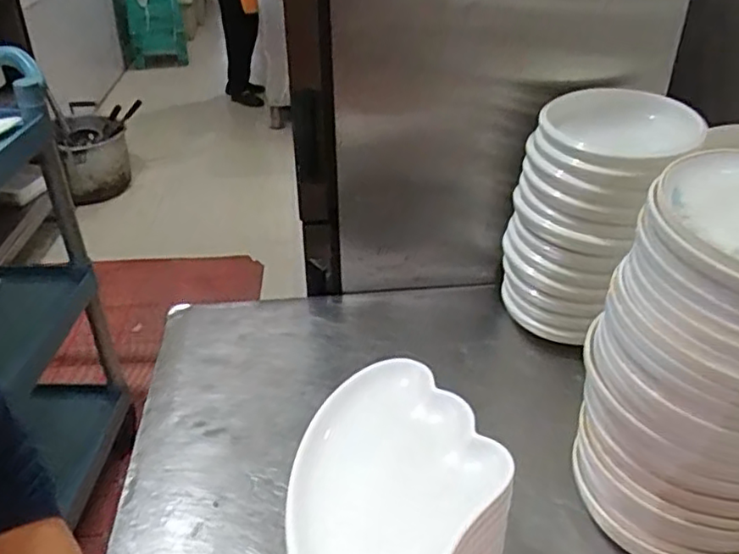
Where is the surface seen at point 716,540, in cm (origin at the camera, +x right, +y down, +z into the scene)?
(28.2, 21.4, 52.1)

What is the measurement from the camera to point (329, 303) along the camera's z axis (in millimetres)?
923

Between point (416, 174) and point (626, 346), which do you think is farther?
point (416, 174)

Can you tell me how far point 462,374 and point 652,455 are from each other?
30.9 cm

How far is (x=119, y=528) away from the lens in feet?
1.984

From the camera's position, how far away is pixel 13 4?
2278 millimetres

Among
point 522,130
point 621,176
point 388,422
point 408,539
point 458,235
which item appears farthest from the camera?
point 458,235

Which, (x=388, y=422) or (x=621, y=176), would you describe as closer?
(x=388, y=422)

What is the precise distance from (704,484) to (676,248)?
195 millimetres

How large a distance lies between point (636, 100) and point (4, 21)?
2287 millimetres

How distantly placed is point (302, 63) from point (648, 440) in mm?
555

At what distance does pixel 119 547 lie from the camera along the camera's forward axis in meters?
0.589

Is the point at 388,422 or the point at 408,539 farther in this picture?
the point at 388,422

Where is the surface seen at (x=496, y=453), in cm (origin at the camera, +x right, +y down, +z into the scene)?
(10.4, 14.5, 52.8)

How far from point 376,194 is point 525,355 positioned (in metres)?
0.453

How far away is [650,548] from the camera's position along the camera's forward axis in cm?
54.9

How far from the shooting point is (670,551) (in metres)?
0.538

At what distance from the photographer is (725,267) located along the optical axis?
406 mm

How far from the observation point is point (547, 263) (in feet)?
2.481

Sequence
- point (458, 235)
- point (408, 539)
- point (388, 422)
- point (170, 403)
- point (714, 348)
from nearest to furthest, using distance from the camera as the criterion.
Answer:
point (714, 348), point (408, 539), point (388, 422), point (170, 403), point (458, 235)

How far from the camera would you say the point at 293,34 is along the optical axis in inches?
29.66

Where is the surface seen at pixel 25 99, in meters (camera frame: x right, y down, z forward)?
(-0.669, -0.345, 1.244)

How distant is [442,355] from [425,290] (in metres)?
0.129
